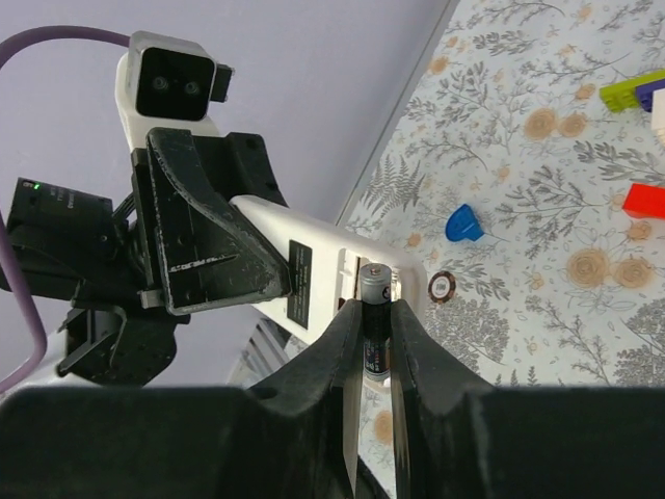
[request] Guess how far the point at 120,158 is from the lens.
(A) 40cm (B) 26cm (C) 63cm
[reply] C
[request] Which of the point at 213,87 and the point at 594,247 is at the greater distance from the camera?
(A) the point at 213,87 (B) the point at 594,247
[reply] B
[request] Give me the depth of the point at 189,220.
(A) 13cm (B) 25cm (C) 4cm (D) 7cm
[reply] B
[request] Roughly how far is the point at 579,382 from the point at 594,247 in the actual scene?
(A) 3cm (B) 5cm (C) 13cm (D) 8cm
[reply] C
